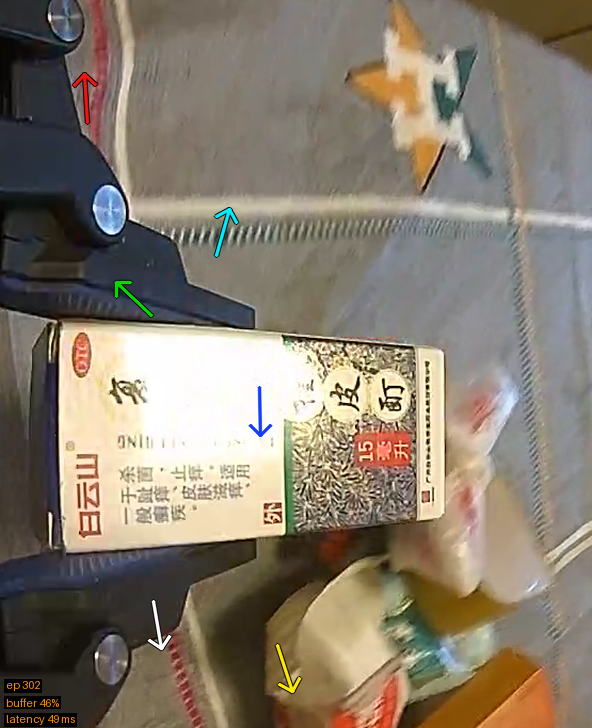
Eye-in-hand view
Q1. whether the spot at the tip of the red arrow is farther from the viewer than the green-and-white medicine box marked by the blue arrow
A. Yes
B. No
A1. A.

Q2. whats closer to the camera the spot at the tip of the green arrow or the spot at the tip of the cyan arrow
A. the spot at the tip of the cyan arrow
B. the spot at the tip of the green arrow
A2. B.

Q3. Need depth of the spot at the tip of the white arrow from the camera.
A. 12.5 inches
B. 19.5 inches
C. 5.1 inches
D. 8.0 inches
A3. D.

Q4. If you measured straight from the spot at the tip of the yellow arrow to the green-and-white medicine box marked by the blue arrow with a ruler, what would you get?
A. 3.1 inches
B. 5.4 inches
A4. B.

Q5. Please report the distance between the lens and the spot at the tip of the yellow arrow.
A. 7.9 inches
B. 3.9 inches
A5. A.

